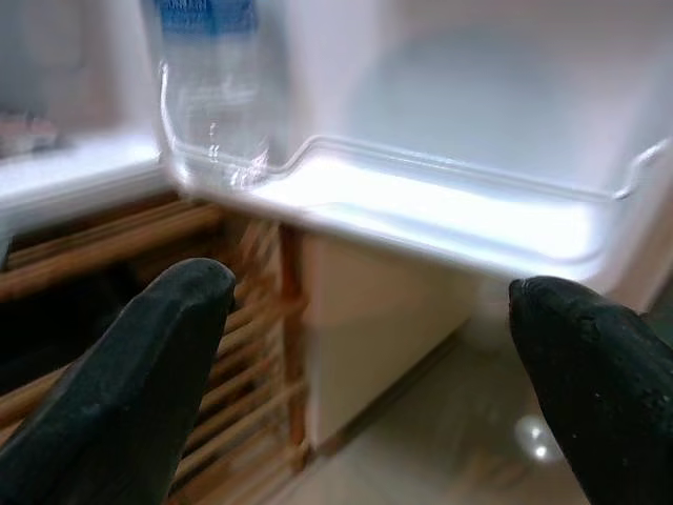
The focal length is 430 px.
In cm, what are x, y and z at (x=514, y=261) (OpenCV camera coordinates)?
(10.8, 0.8, 25.8)

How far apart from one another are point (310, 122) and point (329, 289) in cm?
31.6

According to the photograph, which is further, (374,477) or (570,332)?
(374,477)

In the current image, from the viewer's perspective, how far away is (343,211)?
300mm

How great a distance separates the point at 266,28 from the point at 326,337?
46.0 cm

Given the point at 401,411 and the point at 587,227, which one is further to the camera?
the point at 401,411

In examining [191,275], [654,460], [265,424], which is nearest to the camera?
[654,460]

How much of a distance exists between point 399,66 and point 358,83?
0.031 metres

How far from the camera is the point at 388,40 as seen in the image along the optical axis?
26.1cm

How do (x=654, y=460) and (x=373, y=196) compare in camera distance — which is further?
(x=373, y=196)

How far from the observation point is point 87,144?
444 millimetres

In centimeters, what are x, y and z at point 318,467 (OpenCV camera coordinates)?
(-3.8, 43.8, 84.6)

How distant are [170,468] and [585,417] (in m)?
0.073

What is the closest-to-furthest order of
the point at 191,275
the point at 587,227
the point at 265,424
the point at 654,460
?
the point at 654,460, the point at 191,275, the point at 587,227, the point at 265,424

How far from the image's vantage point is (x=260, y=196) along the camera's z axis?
0.313 meters

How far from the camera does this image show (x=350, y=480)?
2.718 ft

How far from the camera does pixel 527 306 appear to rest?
0.092 m

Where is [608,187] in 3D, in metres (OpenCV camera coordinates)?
(0.147, -0.032, 0.230)

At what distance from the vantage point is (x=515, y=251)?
0.846ft

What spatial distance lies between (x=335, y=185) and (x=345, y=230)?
3.6cm

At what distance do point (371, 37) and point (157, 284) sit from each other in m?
0.238

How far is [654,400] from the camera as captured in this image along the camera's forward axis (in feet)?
0.198

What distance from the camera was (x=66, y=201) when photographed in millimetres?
389
